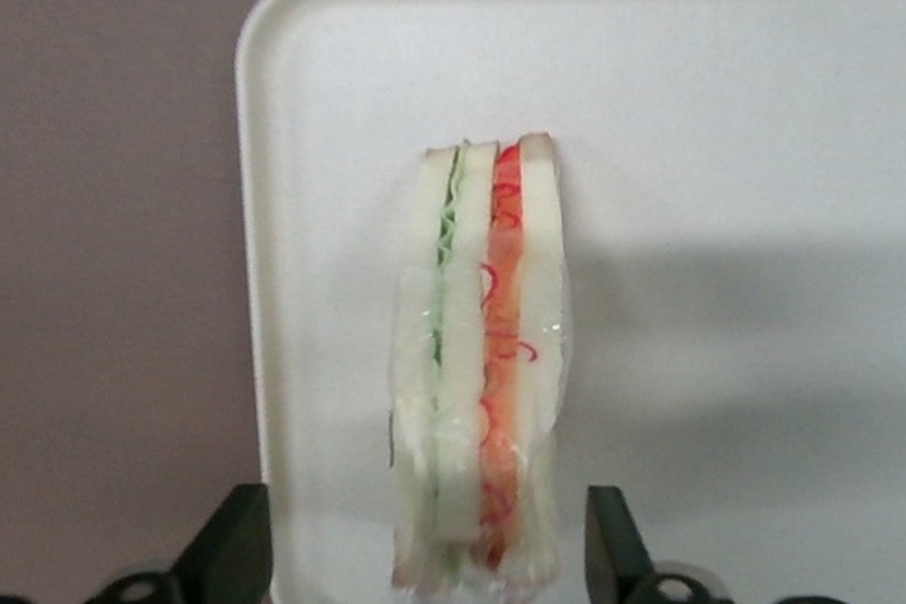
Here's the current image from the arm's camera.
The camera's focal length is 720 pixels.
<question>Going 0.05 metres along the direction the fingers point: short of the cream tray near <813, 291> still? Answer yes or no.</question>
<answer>yes</answer>
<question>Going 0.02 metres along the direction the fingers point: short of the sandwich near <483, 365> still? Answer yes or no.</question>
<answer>yes</answer>
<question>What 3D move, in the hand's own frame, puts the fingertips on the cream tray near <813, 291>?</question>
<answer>right: 13.2 centimetres, then up: 3.2 centimetres, then forward: 10.1 centimetres</answer>
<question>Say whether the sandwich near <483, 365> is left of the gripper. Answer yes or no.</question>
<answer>no</answer>
